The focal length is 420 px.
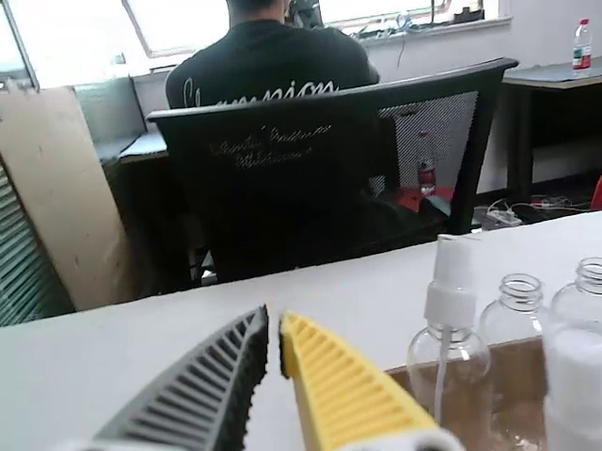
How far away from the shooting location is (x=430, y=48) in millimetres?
2097

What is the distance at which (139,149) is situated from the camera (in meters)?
1.635

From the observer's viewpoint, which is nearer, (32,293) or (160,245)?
(32,293)

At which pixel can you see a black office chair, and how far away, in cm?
(329, 159), 64.8 cm

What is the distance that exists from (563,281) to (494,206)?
6.549ft

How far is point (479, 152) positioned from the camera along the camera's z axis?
671mm

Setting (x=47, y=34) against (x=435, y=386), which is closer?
(x=435, y=386)

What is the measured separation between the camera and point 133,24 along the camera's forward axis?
2.027 metres

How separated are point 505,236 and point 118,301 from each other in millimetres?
1133

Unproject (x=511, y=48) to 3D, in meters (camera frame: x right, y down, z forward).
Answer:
(1.035, -0.884, 2.114)

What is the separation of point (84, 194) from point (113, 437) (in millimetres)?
1331

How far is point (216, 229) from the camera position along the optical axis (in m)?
0.709

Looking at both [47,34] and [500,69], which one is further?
[47,34]

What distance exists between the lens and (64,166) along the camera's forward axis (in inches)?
46.65

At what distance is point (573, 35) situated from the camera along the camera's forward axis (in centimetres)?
210.1

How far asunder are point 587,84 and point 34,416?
1.910 meters

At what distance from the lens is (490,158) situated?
225.0 centimetres

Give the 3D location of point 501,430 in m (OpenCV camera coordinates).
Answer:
(0.121, 0.125, 0.260)
